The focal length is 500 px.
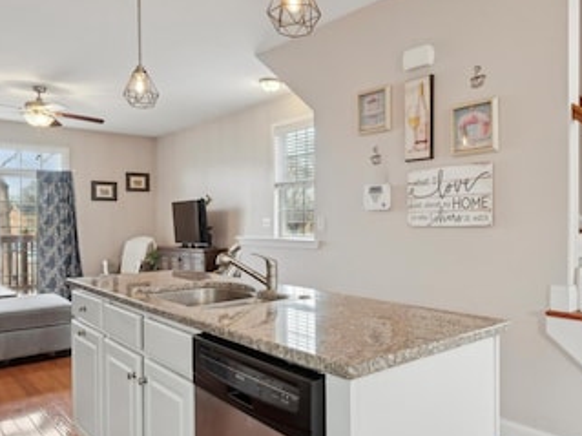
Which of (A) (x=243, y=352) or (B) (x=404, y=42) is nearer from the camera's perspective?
(A) (x=243, y=352)

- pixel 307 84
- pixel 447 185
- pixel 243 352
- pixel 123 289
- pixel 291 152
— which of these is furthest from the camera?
pixel 291 152

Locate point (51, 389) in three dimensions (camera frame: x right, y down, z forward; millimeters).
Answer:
(-1662, 1215, 3774)

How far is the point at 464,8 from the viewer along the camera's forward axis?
266 cm

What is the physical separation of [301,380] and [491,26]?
221cm

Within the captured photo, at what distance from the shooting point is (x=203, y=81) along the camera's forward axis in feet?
16.5

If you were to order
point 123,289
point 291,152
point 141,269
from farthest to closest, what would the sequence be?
point 141,269 > point 291,152 > point 123,289

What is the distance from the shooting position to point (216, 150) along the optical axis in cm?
674

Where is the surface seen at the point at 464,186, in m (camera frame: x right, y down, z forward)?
(0.95, -0.17, 2.66)

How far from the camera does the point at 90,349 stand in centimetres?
241

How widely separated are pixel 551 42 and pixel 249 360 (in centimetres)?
205

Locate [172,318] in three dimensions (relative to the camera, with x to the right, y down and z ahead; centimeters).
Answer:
(-37, 32, 165)

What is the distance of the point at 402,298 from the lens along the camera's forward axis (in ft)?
10.0

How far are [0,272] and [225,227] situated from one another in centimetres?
310

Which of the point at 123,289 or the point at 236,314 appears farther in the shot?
the point at 123,289

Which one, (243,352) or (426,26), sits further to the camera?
(426,26)

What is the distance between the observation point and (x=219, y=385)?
55.4 inches

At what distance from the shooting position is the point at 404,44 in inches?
118

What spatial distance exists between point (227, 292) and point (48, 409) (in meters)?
1.78

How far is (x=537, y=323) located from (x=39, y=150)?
22.9 ft

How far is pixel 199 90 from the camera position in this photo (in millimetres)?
5367

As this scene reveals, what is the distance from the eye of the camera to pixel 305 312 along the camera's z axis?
1.65 metres

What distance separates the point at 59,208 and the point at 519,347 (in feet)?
21.6
